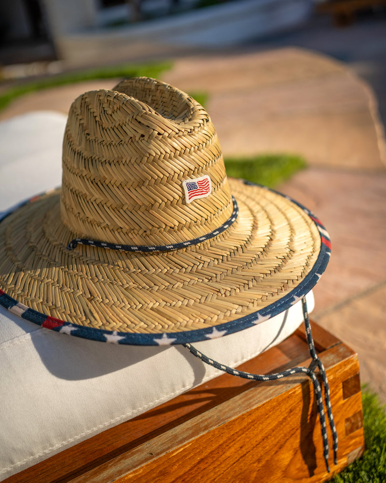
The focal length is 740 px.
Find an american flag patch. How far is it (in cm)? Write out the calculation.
Location: (197, 188)
Endpoints: (185, 194), (210, 182)
Apparent size = √((210 - 185)² + (194 - 182)²) = 28 px
Physical size ≈ 2.9 cm
Depth = focal length × physical size / apparent size = 740 × 2.9 / 28 = 76.6 cm
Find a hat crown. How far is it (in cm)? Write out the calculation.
Location: (140, 165)
Endpoints: (74, 103), (210, 231)
Apparent size = √((210 - 74)² + (231 - 103)²) = 187 px
Physical size ≈ 19.2 cm
Depth = focal length × physical size / apparent size = 740 × 19.2 / 187 = 76.0 cm
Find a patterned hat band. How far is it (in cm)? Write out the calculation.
Location: (162, 247)
Endpoints: (68, 248), (235, 220)
Apparent size = √((235 - 68)² + (248 - 220)²) = 169 px
Physical size ≈ 17.7 cm
Depth = focal length × physical size / apparent size = 740 × 17.7 / 169 = 77.5 cm
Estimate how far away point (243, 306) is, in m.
0.72
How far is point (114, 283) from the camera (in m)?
0.75
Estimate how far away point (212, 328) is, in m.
0.69
